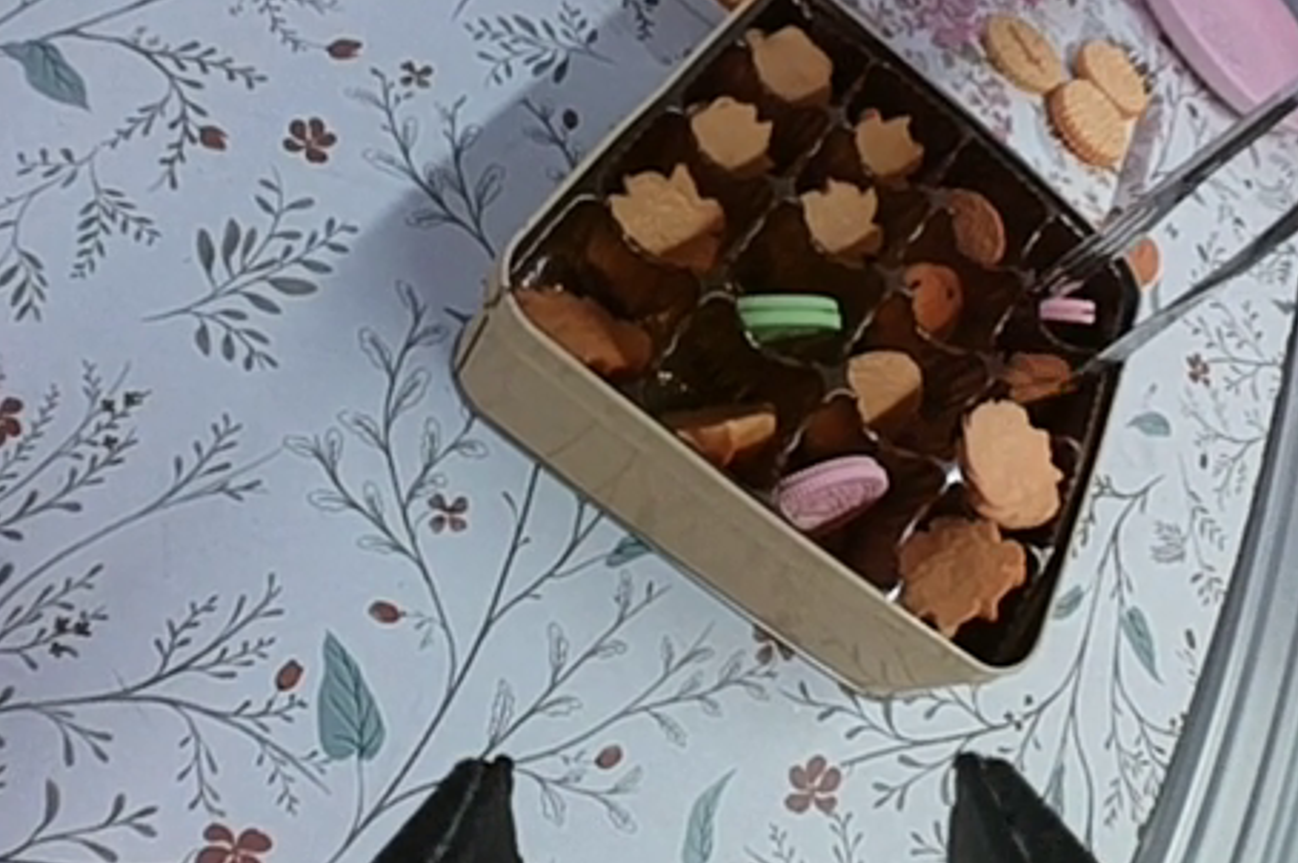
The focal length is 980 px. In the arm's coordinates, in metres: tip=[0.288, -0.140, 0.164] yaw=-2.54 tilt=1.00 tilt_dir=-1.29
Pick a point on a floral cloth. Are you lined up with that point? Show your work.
Floral cloth: at (204, 110)
Spot straight below the gripper: (455, 781)
Error right in the image ≈ -0.103 m
Error up in the image ≈ 0.182 m
Image right, in the arm's axes = (cos(yaw), sin(yaw)) = (cos(-2.54), sin(-2.54)) = (-0.824, -0.566)
Image up, in the arm's axes = (-sin(yaw), cos(yaw)) = (0.566, -0.824)
Move = error right × image right + error up × image up = -0.103 × (-0.824, -0.566) + 0.182 × (0.566, -0.824) = (0.188, -0.092) m
Target = tip + move = (0.288, -0.140) + (0.188, -0.092) = (0.476, -0.232) m
Distance to move = √(0.188² + (-0.092)²) = 0.209 m
Lined up (within 0.02 m)? 0.209 ≥ 0.02, so no
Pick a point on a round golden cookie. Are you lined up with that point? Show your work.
Round golden cookie: at (1016, 47)
Spot straight below the gripper: (455, 781)
Error right in the image ≈ 0.229 m
Error up in the image ≈ 0.332 m
Image right, in the arm's axes = (cos(yaw), sin(yaw)) = (cos(-2.54), sin(-2.54)) = (-0.824, -0.566)
Image up, in the arm's axes = (-sin(yaw), cos(yaw)) = (0.566, -0.824)
Move = error right × image right + error up × image up = 0.229 × (-0.824, -0.566) + 0.332 × (0.566, -0.824) = (-0.001, -0.403) m
Target = tip + move = (0.288, -0.140) + (-0.001, -0.403) = (0.287, -0.543) m
Distance to move = √((-0.001)² + (-0.403)²) = 0.403 m
Lined up (within 0.02 m)? 0.403 ≥ 0.02, so no
